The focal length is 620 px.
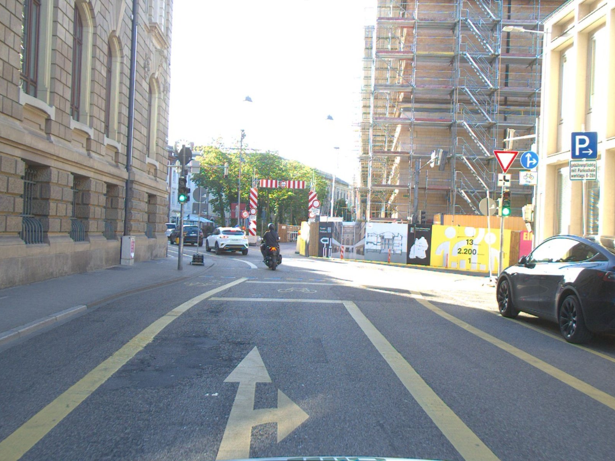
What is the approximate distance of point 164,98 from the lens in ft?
93.3

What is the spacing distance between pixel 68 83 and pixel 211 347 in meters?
10.9

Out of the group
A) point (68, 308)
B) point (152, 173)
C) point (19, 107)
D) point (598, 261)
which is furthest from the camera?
point (152, 173)

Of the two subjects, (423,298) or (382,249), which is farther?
(382,249)

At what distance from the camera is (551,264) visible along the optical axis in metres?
10.6

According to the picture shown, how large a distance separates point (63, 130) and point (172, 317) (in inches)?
307

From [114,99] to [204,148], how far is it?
53.5m

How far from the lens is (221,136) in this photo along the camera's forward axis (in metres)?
72.8

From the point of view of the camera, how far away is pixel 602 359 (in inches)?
327

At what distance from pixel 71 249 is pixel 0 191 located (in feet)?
14.3

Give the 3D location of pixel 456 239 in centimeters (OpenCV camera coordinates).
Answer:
(732, 41, 3062)

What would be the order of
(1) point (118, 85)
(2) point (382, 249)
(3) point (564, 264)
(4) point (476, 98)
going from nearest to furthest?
(3) point (564, 264), (1) point (118, 85), (2) point (382, 249), (4) point (476, 98)

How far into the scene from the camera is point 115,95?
861 inches

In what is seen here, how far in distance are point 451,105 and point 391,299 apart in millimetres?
28148

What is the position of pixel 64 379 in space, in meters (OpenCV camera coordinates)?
(-2.48, 1.45, 6.32)

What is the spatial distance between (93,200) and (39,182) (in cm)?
341

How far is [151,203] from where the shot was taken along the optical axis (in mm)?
27579

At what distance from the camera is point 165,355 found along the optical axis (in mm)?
7650

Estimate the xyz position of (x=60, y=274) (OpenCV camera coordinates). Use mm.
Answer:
(-6355, 1075, 15946)

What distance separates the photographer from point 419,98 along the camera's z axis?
4094cm

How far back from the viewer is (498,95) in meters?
39.4

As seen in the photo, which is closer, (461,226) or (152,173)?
(152,173)
